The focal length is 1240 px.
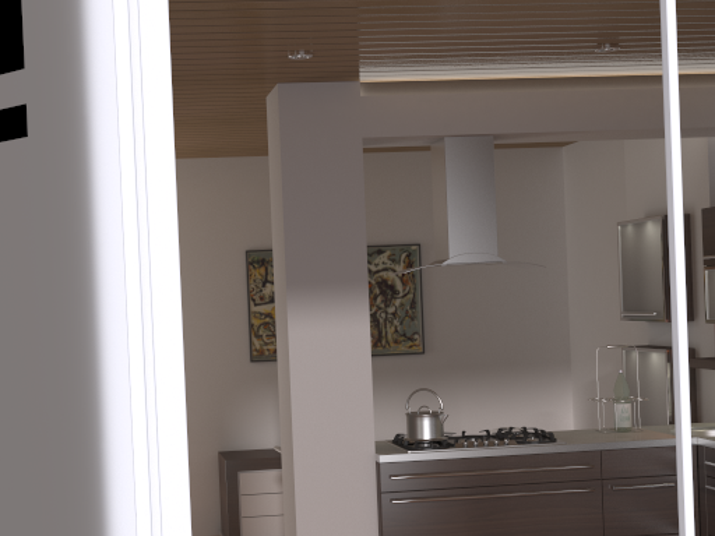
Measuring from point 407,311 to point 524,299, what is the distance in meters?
0.89

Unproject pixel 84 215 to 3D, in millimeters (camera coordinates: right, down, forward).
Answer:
(-527, -102, 2362)

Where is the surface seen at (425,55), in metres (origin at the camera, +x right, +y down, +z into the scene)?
(0.29, -0.92, 5.47)

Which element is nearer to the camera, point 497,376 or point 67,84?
point 67,84

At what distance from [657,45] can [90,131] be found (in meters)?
3.76

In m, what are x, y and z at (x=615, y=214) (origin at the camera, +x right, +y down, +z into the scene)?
(1.70, -0.35, 8.49)

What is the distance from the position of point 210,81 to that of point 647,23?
6.41 feet

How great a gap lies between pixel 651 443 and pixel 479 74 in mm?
1978

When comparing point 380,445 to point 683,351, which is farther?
point 380,445

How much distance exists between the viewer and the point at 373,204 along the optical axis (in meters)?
9.05

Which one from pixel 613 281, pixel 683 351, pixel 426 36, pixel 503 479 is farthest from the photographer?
pixel 613 281

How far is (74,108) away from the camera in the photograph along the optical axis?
237 cm

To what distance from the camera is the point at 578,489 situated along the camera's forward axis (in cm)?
609

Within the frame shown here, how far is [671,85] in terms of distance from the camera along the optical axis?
265 cm

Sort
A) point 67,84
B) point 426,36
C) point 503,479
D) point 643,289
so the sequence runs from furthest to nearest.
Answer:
point 643,289
point 503,479
point 426,36
point 67,84

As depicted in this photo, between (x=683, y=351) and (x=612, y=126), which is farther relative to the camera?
(x=612, y=126)

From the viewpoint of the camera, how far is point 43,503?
233 centimetres

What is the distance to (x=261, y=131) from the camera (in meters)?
7.61

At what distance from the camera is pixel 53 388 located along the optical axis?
2.34 metres

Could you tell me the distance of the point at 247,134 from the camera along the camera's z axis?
25.3 ft

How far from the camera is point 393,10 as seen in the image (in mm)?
4584

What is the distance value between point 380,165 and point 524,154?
3.53ft

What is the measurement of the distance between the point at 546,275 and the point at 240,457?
2666 millimetres
